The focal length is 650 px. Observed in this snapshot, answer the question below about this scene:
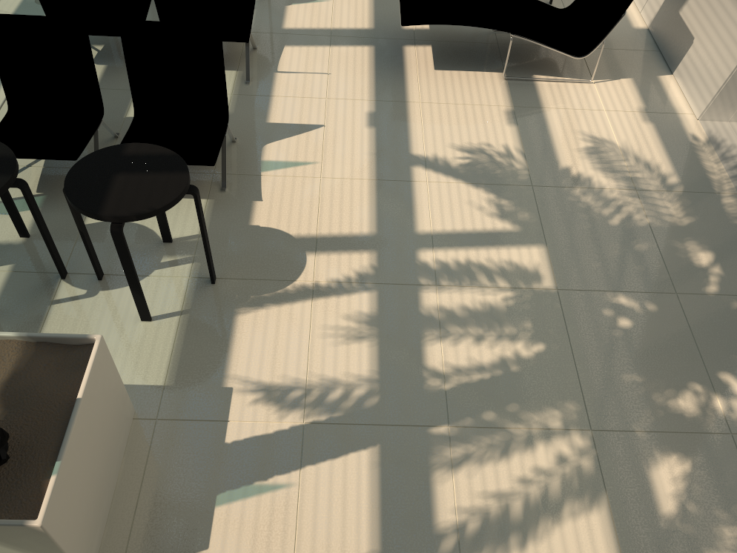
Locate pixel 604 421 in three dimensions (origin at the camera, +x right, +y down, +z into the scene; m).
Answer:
(1.37, 0.83, 3.65)

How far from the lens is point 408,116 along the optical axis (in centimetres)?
588

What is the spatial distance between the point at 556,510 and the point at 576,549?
0.74ft

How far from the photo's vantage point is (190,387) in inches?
146

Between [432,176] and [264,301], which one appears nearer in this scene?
[264,301]

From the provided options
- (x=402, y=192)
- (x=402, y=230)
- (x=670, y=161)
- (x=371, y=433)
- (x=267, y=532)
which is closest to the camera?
(x=267, y=532)

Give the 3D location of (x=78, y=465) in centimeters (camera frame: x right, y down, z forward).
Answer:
(-129, 83, 276)

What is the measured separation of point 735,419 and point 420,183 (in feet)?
9.08

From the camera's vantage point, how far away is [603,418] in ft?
12.0

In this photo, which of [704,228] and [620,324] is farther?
[704,228]

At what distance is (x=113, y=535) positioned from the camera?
9.91ft

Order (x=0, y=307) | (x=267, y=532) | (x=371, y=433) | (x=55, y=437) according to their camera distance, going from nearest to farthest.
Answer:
(x=55, y=437) < (x=267, y=532) < (x=371, y=433) < (x=0, y=307)

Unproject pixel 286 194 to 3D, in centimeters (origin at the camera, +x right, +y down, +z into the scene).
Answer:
(-61, -60, 503)

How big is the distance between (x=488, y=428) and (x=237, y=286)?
6.15 ft

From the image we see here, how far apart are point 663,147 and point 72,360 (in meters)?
4.93

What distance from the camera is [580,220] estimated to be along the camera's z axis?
4973 mm

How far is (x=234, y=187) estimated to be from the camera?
5.06 metres

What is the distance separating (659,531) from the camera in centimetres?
316

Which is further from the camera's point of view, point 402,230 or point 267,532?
point 402,230

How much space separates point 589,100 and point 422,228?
2.45 m

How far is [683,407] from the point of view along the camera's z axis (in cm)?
375

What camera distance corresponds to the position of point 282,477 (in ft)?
10.8

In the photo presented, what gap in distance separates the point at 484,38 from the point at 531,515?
17.0ft
